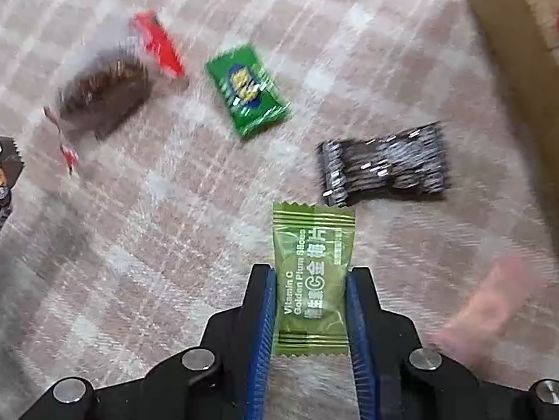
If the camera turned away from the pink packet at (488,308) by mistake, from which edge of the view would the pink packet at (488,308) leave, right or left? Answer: Right.
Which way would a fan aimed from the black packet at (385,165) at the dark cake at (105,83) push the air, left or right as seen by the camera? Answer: Left.
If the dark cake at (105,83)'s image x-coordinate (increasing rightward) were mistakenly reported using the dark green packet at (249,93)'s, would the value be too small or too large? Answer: Too large.
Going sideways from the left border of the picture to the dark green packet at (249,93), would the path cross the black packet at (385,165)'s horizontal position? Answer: No.
